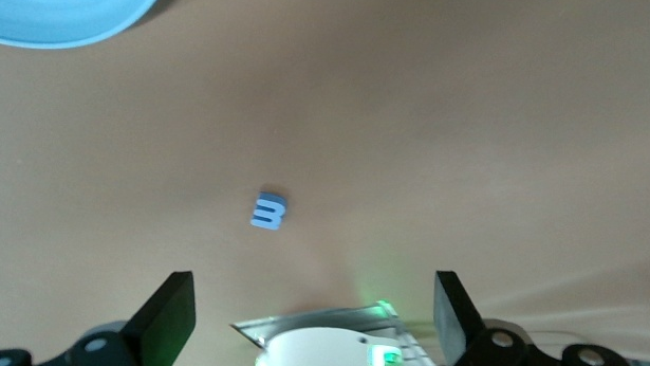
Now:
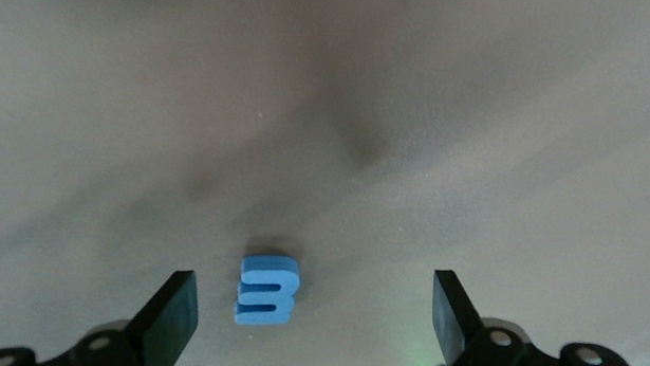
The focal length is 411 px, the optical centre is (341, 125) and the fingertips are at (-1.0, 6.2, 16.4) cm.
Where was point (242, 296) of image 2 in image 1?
[255, 211]
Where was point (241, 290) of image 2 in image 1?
[256, 207]
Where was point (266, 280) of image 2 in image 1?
[269, 206]
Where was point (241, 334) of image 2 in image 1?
[252, 230]
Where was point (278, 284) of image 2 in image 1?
[274, 209]
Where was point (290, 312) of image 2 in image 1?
[278, 224]
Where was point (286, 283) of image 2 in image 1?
[278, 209]
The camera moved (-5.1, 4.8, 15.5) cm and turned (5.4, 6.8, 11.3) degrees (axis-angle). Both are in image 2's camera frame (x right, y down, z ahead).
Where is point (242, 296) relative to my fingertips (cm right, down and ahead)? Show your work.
In image 1: (255, 211)
Lens distortion: small, but the point shifts too little to triangulate reliably
Depth by eye ≈ 16.5 cm
Right of the camera = (x - centre x) × depth / focal length = (242 - 341) × 16.5 / 411 = -4.0 cm
Down from the camera = (y - centre y) × depth / focal length = (296 - 125) × 16.5 / 411 = 6.9 cm
Offset = (right, down, depth) - fingertips = (-4.0, 6.9, 16.5) - (-1.0, 6.2, 16.4) = (-3.0, 0.7, 0.1) cm
Between the fingers? maybe
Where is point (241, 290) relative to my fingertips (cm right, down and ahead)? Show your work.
In image 1: (256, 207)
Lens distortion: small, but the point shifts too little to triangulate reliably
Depth by eye ≈ 16.5 cm
Right of the camera = (x - centre x) × depth / focal length = (241 - 341) × 16.5 / 411 = -4.0 cm
Down from the camera = (y - centre y) × depth / focal length = (290 - 125) × 16.5 / 411 = 6.6 cm
Offset = (right, down, depth) - fingertips = (-4.0, 6.6, 16.5) - (-1.0, 6.2, 16.4) = (-3.0, 0.4, 0.1) cm
Between the fingers? maybe
